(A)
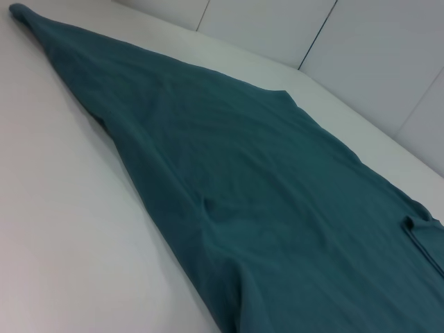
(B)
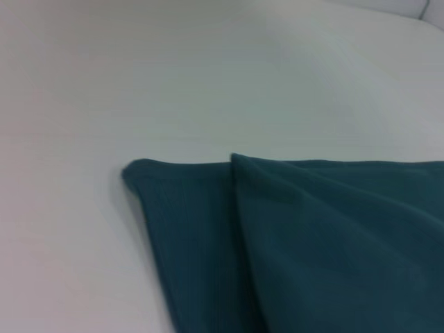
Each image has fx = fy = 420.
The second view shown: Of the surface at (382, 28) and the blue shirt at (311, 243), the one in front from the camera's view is the blue shirt at (311, 243).
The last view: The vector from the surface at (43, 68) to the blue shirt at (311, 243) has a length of 30.3 cm.
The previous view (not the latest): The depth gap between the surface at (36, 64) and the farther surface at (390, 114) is 59.5 cm.
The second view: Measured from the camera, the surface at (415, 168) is 42.6 cm away.
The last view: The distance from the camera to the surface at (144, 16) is 60.3 cm.
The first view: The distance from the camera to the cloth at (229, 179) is 43.2 cm.
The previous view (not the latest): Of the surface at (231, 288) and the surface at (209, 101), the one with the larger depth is the surface at (209, 101).
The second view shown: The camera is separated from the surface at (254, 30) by 67.5 cm.
